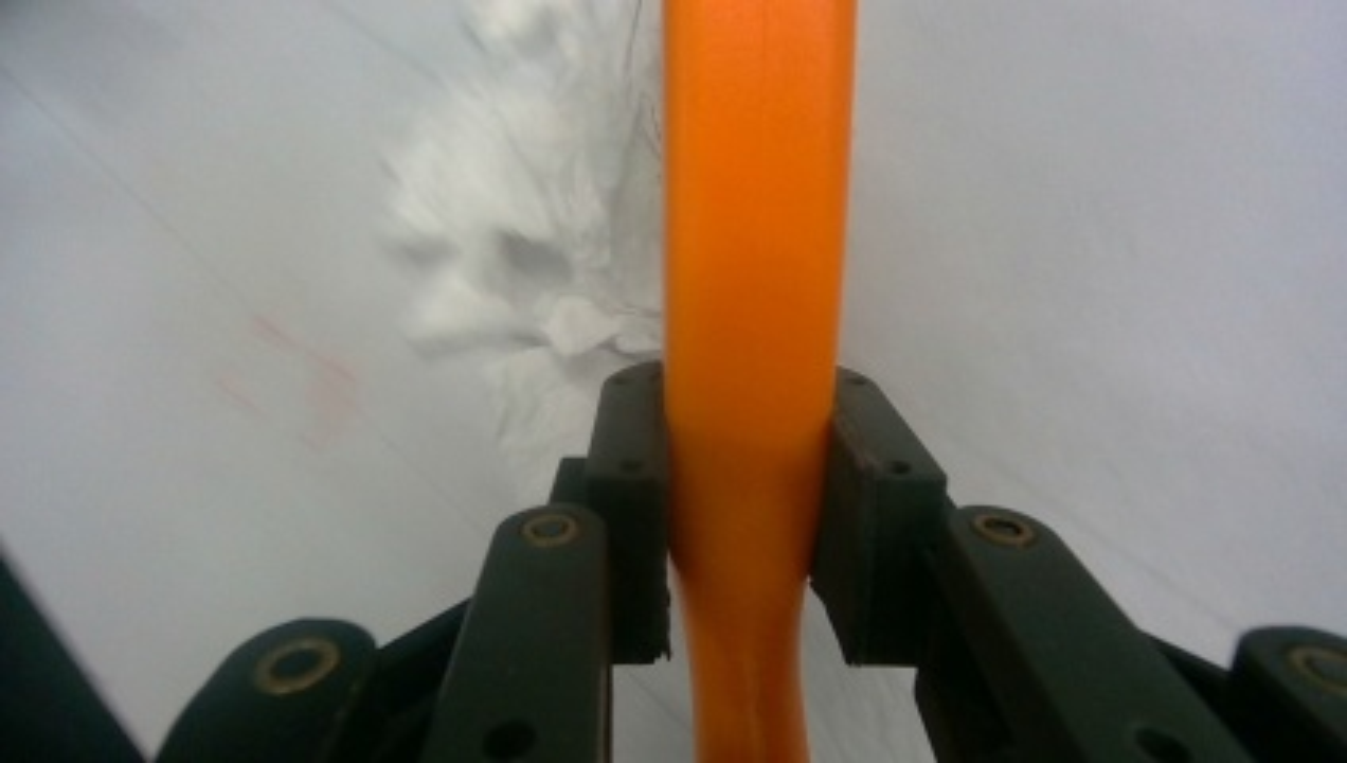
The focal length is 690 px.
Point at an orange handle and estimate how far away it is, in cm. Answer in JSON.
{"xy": [754, 52], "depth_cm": 7.6}
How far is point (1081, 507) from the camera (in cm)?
14.9
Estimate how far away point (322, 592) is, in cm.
18.5
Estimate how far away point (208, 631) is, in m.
0.19
